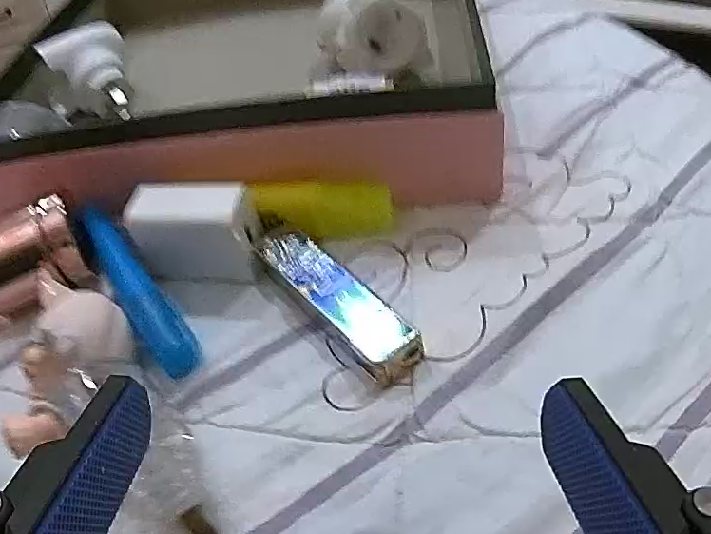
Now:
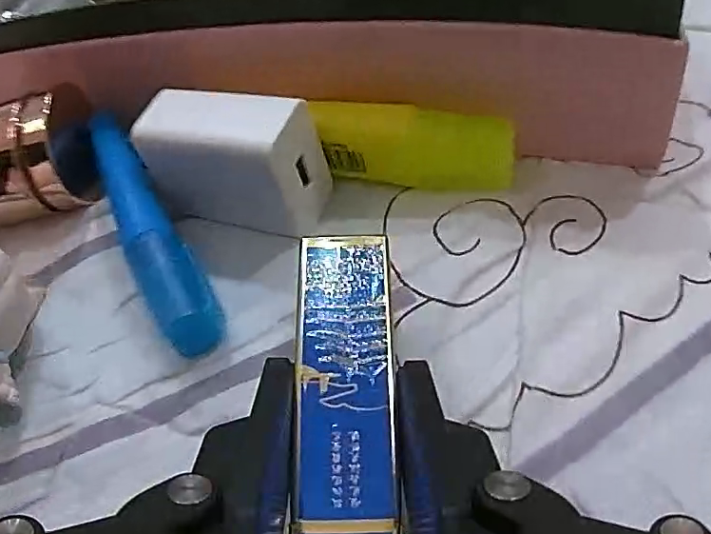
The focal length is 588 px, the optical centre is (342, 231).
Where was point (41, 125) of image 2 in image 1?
[59, 218]
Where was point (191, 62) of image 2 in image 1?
[151, 163]
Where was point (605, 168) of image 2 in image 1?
[461, 205]
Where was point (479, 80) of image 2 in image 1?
[362, 159]
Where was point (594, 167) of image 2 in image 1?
[452, 207]
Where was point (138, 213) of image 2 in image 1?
[131, 278]
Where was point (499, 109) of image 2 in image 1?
[378, 177]
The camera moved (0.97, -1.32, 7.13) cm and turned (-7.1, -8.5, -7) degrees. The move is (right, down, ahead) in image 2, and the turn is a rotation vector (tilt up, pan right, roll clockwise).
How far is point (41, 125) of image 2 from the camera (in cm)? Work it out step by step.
Match in image 1: (59, 218)
Lens distortion: too large to triangulate
Depth ≈ 16.9 cm
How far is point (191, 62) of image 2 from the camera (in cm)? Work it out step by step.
Match in image 1: (151, 163)
Lens distortion: too large to triangulate
Depth ≈ 17.6 cm
